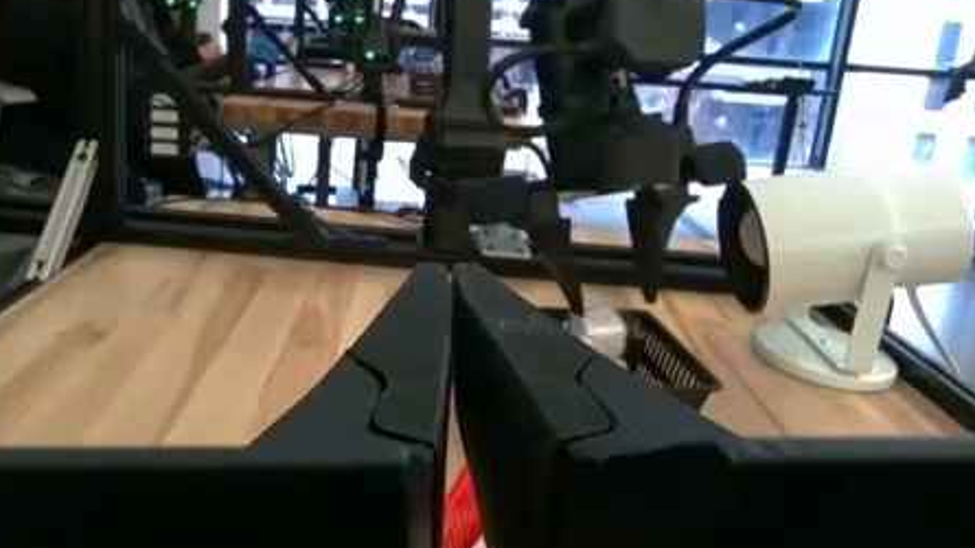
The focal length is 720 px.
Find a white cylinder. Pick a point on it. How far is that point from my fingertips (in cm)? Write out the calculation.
Where the fingertips would meet: pixel (464, 302), depth ≈ 10.9 cm
White cylinder: pixel (805, 222), depth ≈ 52.5 cm
Forward = object depth - fingertip depth = 52.5 - 10.9 = 41.6 cm
Right of the fingertips ≈ 29.2 cm
Down from the fingertips ≈ 1.3 cm
Total distance = √(forward² + right² + down²) = √(41.6² + 29.2² + 1.3²) = 50.8 cm
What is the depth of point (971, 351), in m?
2.415
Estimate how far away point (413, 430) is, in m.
0.061
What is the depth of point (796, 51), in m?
4.177
